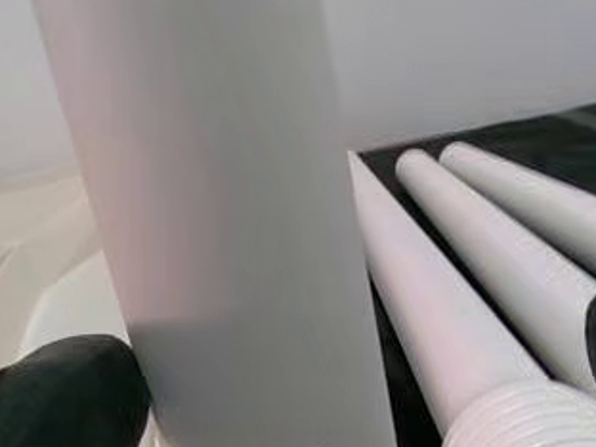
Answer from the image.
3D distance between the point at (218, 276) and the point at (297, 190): 1.4 cm
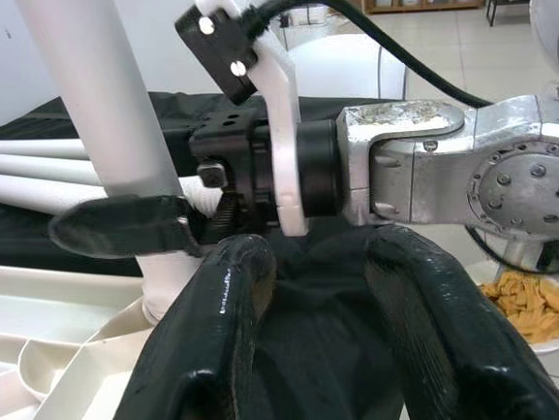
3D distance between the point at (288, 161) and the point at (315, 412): 14.1 cm
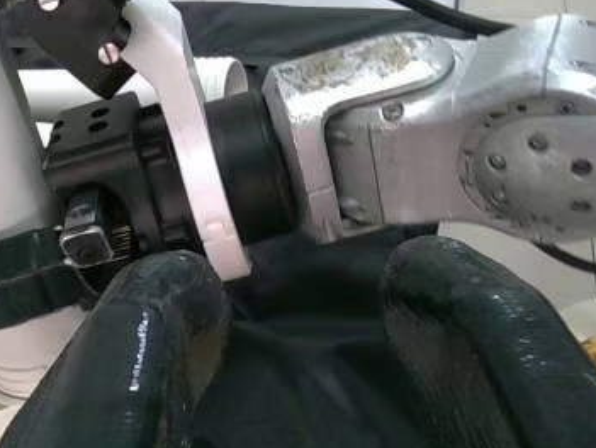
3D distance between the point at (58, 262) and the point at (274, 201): 6.2 cm
